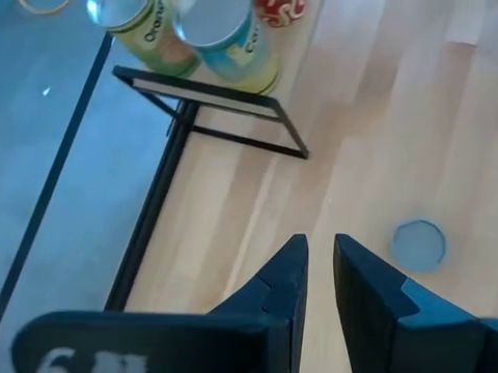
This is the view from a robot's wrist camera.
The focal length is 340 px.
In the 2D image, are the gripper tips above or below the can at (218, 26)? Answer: Below
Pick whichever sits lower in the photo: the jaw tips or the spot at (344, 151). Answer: The jaw tips
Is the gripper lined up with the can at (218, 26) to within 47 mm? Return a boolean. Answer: False
